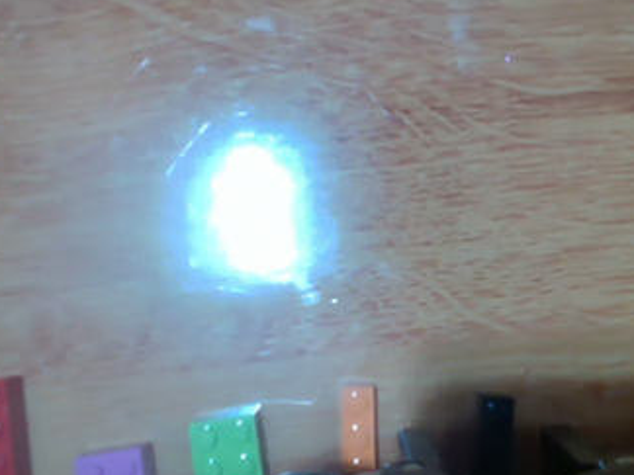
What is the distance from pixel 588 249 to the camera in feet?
0.73

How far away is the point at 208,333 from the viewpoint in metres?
0.22

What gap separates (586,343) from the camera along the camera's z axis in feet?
0.72

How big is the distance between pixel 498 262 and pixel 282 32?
0.263ft

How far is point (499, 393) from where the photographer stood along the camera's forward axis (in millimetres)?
219

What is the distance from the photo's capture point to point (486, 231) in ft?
0.73

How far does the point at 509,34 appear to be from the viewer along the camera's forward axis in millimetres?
225

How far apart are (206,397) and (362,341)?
0.04 metres

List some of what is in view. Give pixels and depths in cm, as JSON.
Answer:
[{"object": "dark brick", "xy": [494, 434], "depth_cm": 21.5}]

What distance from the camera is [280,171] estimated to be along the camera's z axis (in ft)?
0.74

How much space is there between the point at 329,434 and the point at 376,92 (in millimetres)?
87

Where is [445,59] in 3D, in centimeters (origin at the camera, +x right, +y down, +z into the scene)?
(3.3, -4.5, 22.6)

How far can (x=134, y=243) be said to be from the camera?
0.740 feet

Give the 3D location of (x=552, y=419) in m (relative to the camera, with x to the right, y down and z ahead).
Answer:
(0.059, 0.046, 0.219)

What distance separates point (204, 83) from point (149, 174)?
0.089 feet
